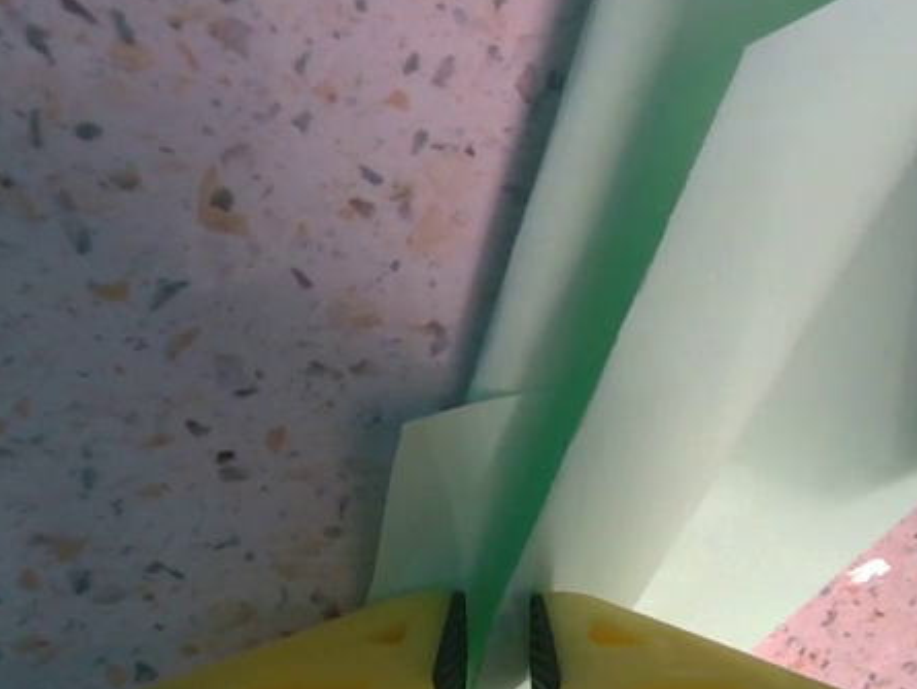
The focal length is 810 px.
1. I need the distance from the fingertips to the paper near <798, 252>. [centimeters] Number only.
5.8
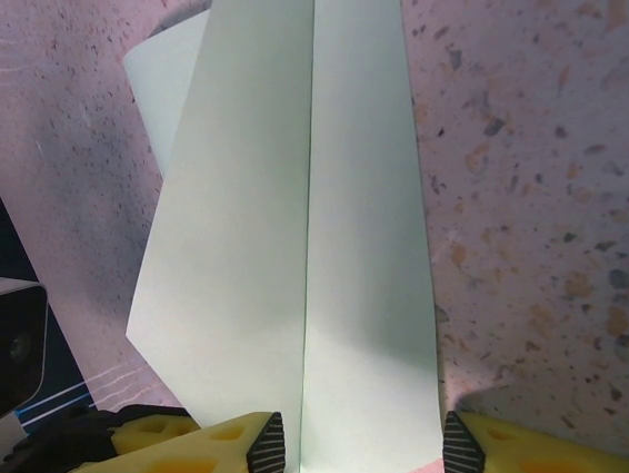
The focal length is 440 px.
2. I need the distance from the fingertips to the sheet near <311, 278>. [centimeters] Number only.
4.1
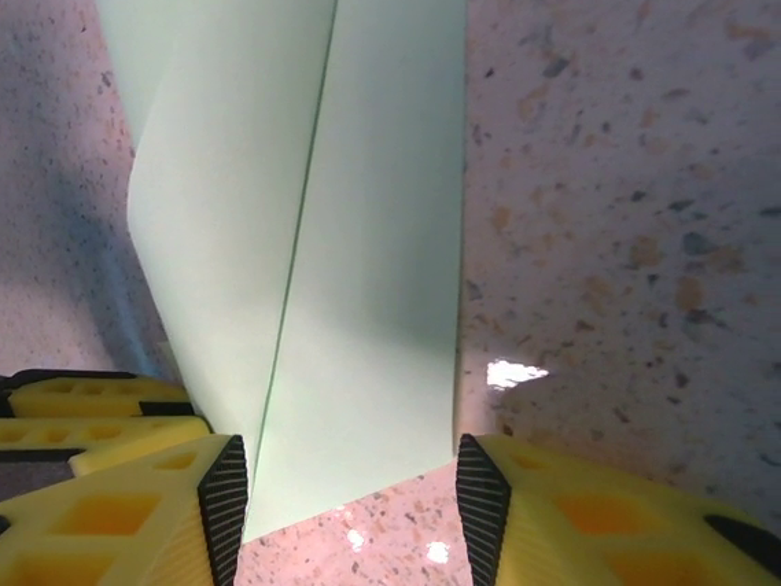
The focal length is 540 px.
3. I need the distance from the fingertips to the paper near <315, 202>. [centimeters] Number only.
4.9
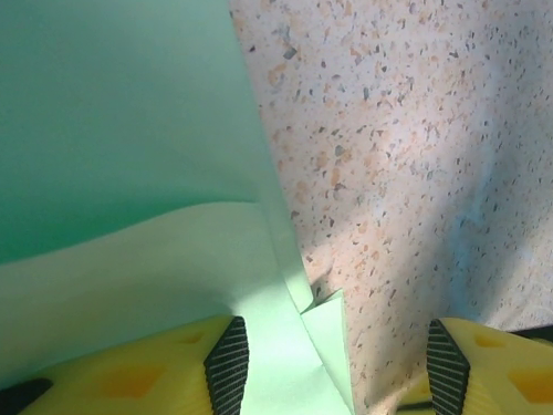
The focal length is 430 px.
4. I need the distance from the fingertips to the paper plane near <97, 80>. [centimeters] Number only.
6.7
